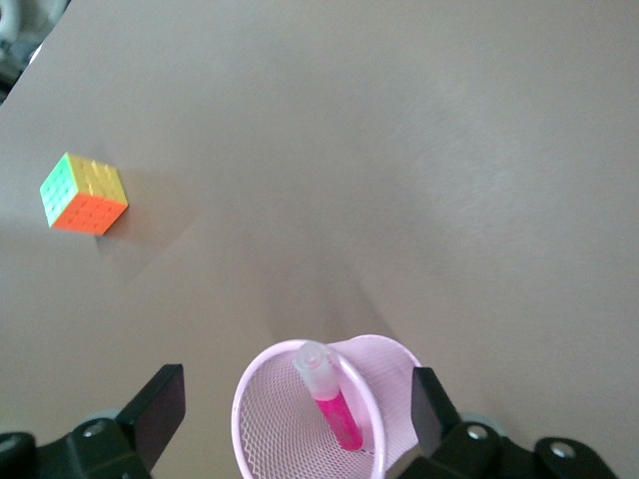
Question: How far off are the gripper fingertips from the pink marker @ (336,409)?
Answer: My estimate: 5.7 cm.

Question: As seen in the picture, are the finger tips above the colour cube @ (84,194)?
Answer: No.

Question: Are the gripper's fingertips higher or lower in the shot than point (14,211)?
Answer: The gripper's fingertips are lower in the shot.

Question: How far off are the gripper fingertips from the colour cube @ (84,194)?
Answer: My estimate: 35.4 cm.

